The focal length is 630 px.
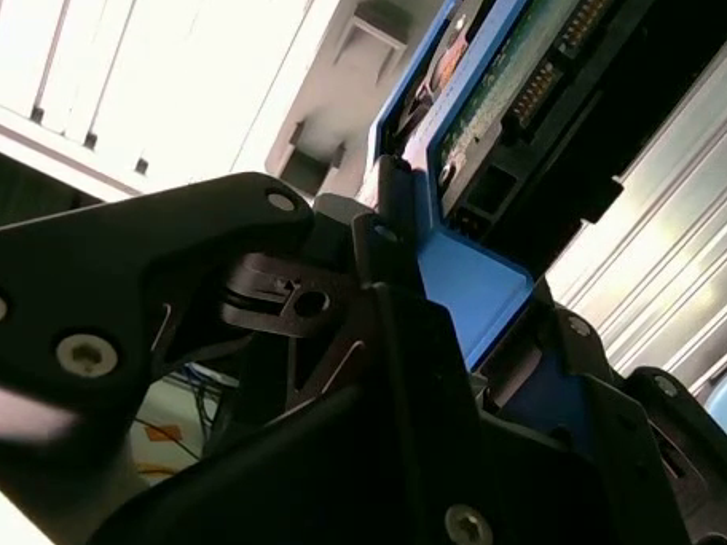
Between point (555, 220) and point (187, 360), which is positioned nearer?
point (187, 360)

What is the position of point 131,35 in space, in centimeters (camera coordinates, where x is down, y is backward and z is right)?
(-16.2, -43.8, -15.8)

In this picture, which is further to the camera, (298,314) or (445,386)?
(298,314)

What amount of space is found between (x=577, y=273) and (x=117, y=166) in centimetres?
37.3

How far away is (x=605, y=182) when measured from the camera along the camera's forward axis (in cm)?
12.3

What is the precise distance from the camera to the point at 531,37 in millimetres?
128

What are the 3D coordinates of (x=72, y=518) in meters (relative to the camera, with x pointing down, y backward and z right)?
(0.025, -0.067, -0.030)

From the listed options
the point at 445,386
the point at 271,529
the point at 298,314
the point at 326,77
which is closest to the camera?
the point at 271,529

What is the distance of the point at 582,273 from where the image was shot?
20.11 inches

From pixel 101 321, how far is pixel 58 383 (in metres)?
0.010

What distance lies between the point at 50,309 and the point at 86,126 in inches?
17.65

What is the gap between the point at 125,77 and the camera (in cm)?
45.4

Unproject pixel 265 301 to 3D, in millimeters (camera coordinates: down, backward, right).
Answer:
(5, -109, -17)

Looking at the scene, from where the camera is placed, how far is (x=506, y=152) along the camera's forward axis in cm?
12.5

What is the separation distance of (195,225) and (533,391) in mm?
68

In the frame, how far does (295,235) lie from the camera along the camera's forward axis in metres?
0.109

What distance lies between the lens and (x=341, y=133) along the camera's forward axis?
1.485 ft

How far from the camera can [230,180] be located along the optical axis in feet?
0.360

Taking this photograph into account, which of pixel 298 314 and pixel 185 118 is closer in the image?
pixel 298 314

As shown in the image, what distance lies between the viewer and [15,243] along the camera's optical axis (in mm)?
80

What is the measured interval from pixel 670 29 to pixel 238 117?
38.9 centimetres

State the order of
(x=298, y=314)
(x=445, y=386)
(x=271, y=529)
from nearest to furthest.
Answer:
(x=271, y=529)
(x=445, y=386)
(x=298, y=314)

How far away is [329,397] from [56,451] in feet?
0.106
